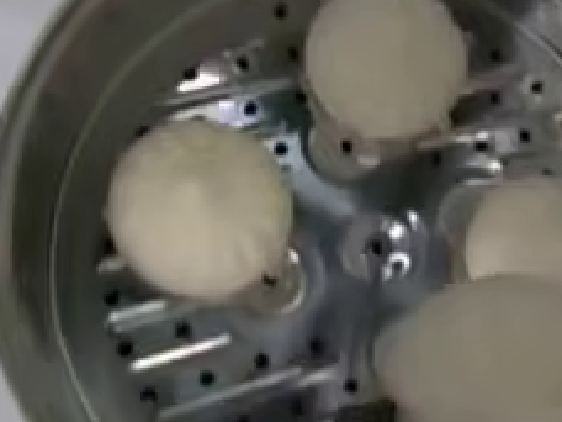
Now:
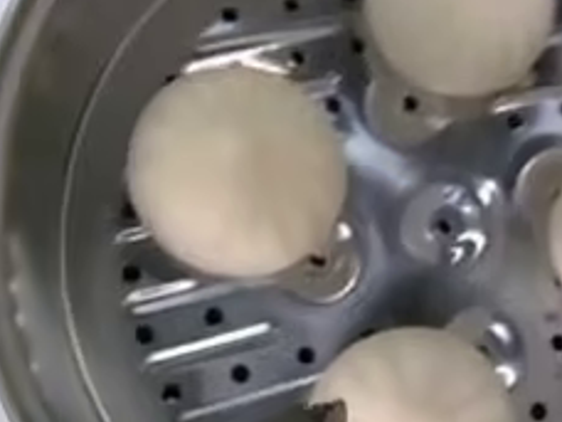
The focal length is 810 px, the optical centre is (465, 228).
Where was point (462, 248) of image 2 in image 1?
[392, 267]
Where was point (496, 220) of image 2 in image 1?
[421, 243]
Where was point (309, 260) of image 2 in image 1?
[262, 281]
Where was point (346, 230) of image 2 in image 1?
[294, 255]
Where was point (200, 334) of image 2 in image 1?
[171, 345]
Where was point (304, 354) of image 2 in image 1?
[260, 359]
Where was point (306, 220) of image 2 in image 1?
[261, 250]
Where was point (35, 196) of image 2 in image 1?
[33, 236]
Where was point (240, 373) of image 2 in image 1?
[206, 377]
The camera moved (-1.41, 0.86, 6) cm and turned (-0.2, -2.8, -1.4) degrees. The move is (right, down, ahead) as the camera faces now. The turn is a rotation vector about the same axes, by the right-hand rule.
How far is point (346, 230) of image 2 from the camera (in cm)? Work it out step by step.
Same point in image 1: (294, 255)
Lens distortion: small
Corrected for the turn = (294, 255) rotated by (0.2, 2.8, 1.4) degrees = (334, 248)
Shift in y = 248 - 230 = 18 px
Pixels from centre = 248 - 228 = 20 px
Depth = (focal length * move down - pixels from centre * move ahead) / shift = (810 * 0.86 - 20 * 6) / 18 = (696.6 - 120) / 18 = 576.6 / 18 = 32.0 cm
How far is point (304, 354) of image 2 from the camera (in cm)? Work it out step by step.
Same point in image 1: (260, 359)
Lens distortion: small
Corrected for the turn = (260, 359) rotated by (0.2, 2.8, 1.4) degrees = (299, 350)
Shift in x = 299 - 304 = -5 px, too small to triangulate
Estimated depth ≈ 30.4 cm
